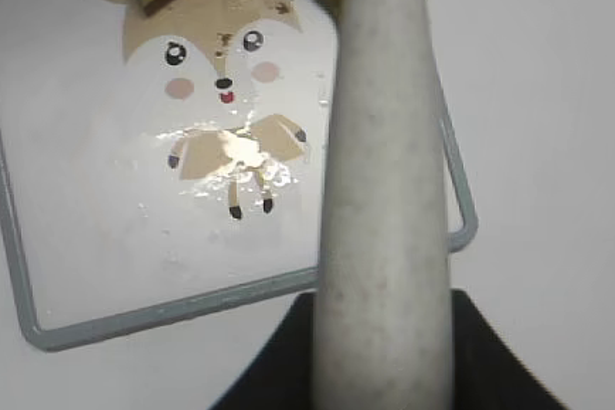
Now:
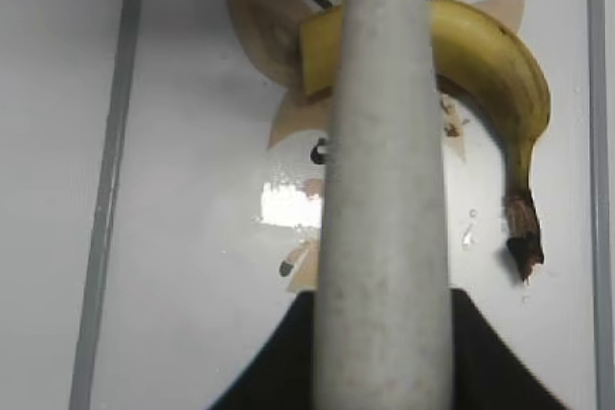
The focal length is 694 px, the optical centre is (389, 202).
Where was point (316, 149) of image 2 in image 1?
[169, 52]
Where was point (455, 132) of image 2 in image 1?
[286, 9]
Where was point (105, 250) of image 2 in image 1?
[4, 185]
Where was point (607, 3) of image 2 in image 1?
out of view
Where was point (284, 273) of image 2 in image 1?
[172, 165]
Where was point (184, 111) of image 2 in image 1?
[37, 46]
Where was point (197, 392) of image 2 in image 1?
[126, 279]
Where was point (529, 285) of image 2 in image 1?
hidden
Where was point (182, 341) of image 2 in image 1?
[98, 242]
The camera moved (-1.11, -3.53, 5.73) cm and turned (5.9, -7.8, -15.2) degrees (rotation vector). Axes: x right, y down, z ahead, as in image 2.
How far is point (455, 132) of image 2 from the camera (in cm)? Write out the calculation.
Match in image 1: (286, 9)
Lens distortion: small
With the camera's turn undone = (286, 9) rotated by (-5.9, 7.8, 15.2) degrees = (425, 77)
Disparity in y = 77 - 132 = -55 px
Pixels from centre = 77 - 202 = -125 px
Depth = (focal length × move down - pixels from centre × move ahead) / disparity = (694 × (-3.53) - (-125) × 5.73) / (-55) = (-2449.82 - (-716.25)) / (-55) = -1733.57 / (-55) = 31.5 cm
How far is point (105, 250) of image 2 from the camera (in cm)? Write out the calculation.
Match in image 1: (4, 185)
Lens distortion: small
With the camera's turn undone = (4, 185) rotated by (-5.9, 7.8, 15.2) degrees = (127, 173)
Disparity in y = 173 - 250 = -77 px
Pixels from centre = 173 - 202 = -29 px
Depth = (focal length × move down - pixels from centre × move ahead) / disparity = (694 × (-3.53) - (-29) × 5.73) / (-77) = (-2449.82 - (-166.17)) / (-77) = -2283.65 / (-77) = 29.7 cm
